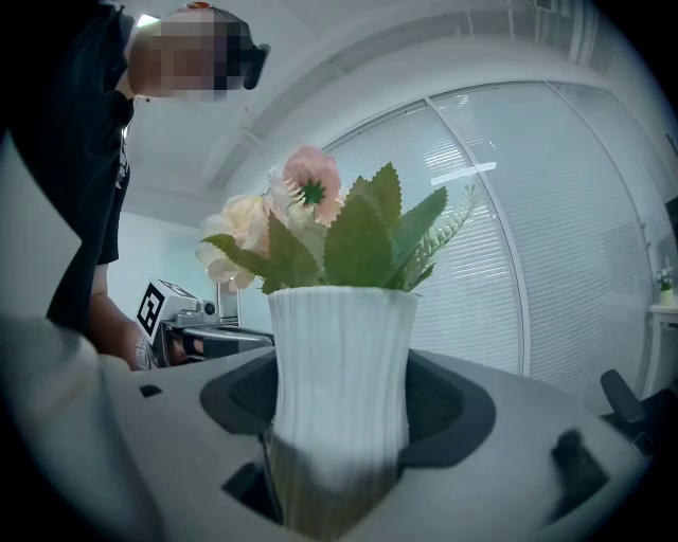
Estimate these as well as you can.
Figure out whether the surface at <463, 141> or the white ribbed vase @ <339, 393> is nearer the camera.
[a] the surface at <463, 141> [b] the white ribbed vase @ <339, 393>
b
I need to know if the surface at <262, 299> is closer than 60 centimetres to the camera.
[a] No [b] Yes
a
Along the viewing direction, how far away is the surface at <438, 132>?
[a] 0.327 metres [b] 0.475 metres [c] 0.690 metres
c
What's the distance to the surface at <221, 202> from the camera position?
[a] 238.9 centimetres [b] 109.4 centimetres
a
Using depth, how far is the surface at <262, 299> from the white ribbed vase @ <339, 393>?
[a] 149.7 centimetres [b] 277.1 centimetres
a
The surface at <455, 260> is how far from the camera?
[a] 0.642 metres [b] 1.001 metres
a
